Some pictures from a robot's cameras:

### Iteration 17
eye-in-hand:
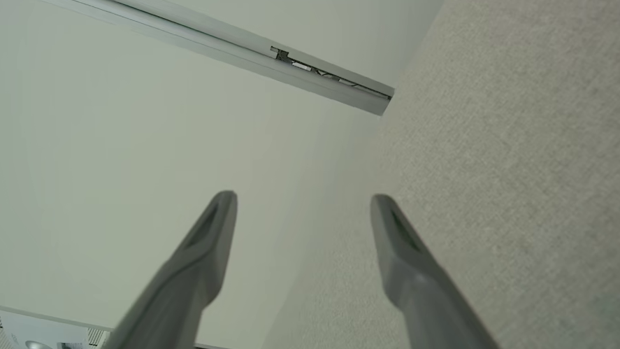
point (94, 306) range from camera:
1059 mm
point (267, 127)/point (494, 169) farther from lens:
Point (267, 127)
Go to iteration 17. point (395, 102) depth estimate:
383 mm
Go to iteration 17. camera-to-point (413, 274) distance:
77 mm

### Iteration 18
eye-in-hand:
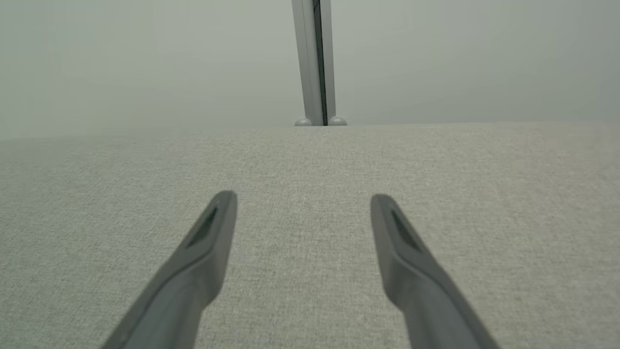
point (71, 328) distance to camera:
195 mm
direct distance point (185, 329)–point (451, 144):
324 mm
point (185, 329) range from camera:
68 mm

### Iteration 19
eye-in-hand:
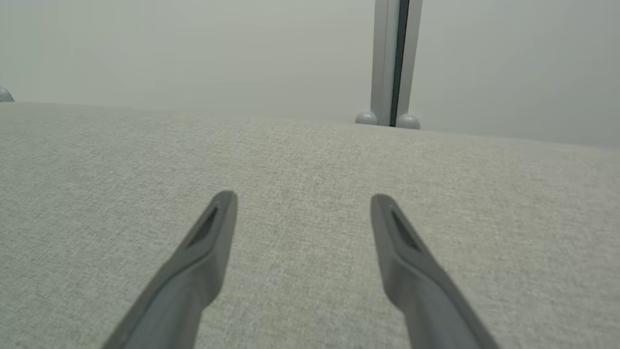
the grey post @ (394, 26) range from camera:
522 mm
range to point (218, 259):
85 mm
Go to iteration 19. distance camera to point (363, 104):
595 mm
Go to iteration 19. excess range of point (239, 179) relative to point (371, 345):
103 mm
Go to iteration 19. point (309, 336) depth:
138 mm
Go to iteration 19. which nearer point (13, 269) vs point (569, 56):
Point (13, 269)
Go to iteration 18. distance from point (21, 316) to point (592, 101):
817 mm
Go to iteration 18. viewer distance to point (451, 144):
339 mm
